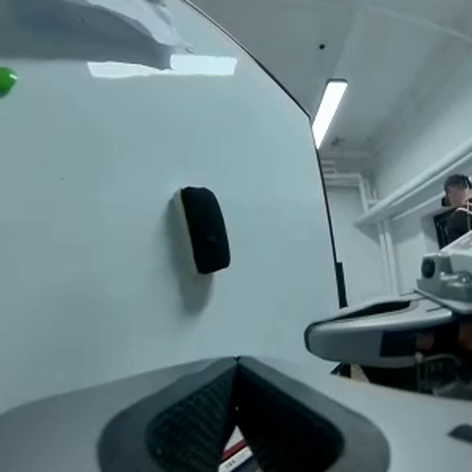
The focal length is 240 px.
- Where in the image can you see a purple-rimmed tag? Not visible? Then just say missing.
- missing
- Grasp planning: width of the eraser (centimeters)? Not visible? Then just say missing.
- 4.9 centimeters
